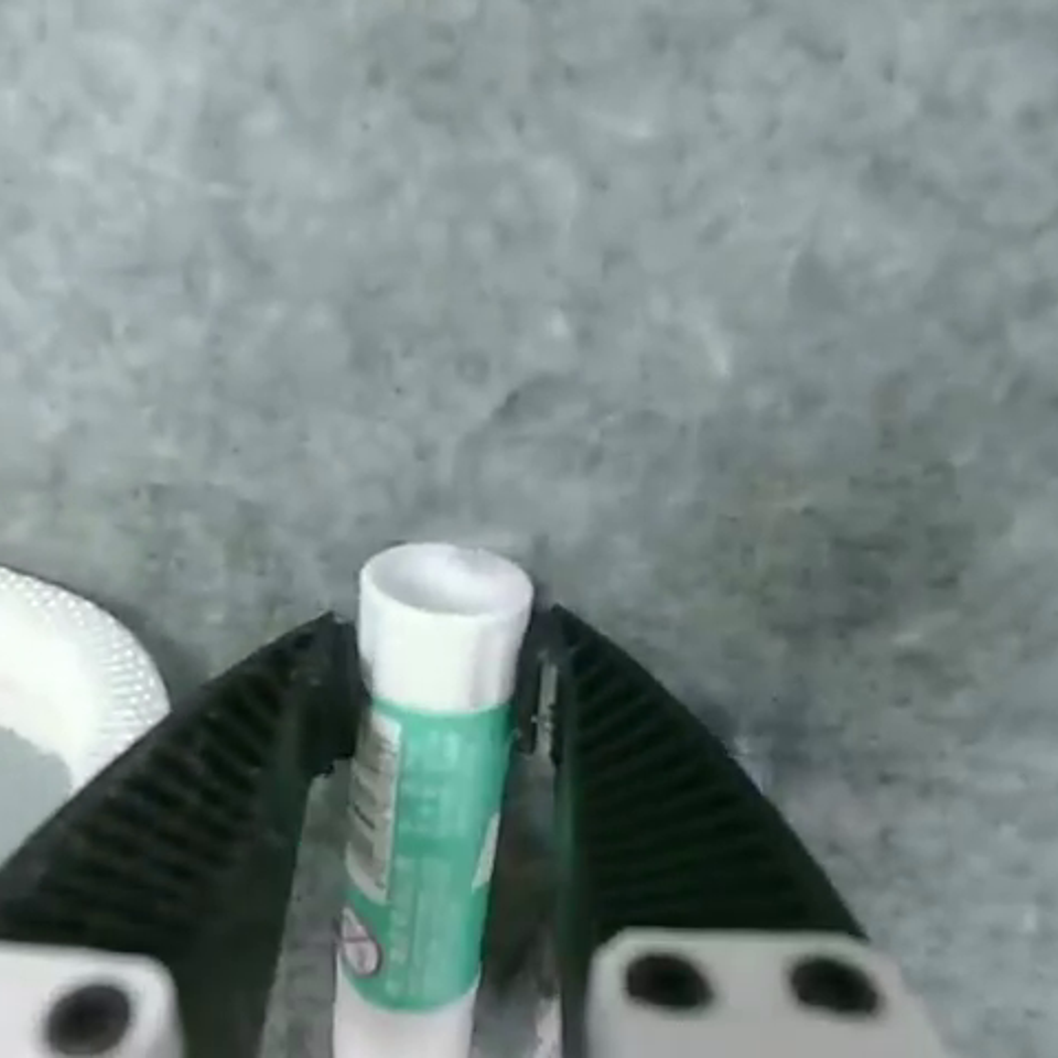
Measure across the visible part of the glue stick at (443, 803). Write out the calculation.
True span ≈ 1.8 cm
Endpoints: (351, 798), (498, 807)
Apparent span = sqrt((498 - 351)^2 + (807 - 798)^2) = 147 px
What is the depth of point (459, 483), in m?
0.115
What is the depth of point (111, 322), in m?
0.109
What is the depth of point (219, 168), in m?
0.101
